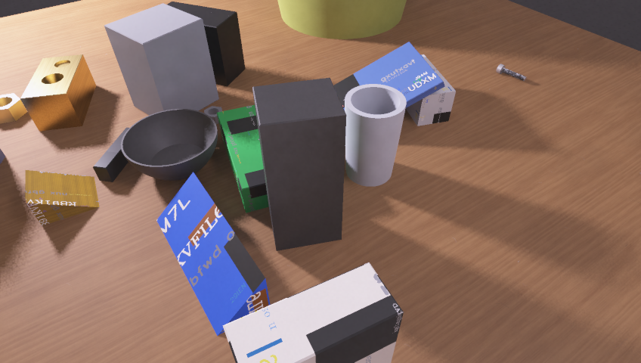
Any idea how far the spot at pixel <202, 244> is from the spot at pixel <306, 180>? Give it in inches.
approximately 4.0 inches
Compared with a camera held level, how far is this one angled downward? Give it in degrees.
approximately 44 degrees
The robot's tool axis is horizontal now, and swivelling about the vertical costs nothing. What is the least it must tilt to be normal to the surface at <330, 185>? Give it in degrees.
approximately 0 degrees
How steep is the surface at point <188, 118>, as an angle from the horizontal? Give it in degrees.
approximately 74 degrees
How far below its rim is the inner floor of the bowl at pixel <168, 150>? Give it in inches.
approximately 1.2 inches
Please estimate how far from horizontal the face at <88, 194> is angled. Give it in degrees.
approximately 31 degrees
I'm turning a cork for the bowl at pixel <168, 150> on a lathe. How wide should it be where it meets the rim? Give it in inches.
approximately 3.3 inches
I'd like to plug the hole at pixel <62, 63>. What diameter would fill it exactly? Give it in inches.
approximately 0.7 inches
